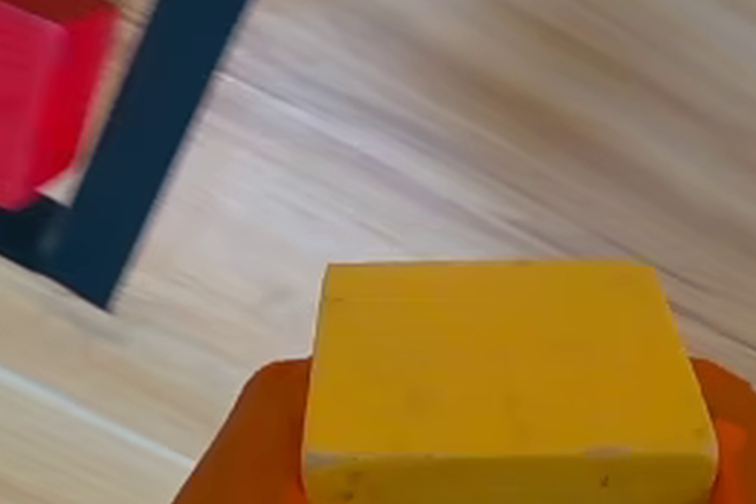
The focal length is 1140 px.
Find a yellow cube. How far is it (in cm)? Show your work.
Location: (508, 421)
Endpoints: (305, 470), (714, 470)
Size in the image = 714 - 305 = 409 px
Actual size: about 4.1 cm
Distance from the camera = focal length * actual size / size in the image = 1140 * 4.1 / 409 = 11.4 cm
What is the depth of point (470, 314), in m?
0.130
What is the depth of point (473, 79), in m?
0.257
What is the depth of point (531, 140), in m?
0.261
